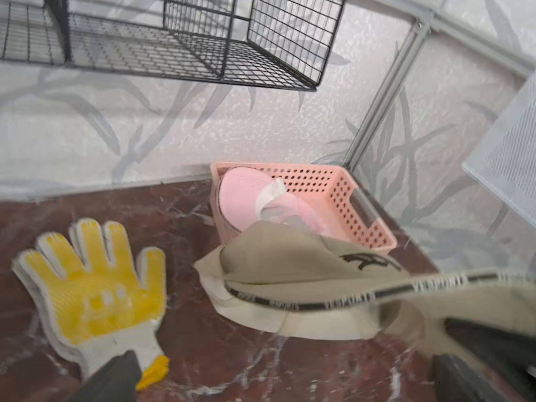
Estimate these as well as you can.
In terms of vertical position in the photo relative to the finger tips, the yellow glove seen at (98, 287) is further up.
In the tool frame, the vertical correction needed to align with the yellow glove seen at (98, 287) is 190 mm down.
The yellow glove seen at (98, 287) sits 383 mm from the gripper's fingertips.
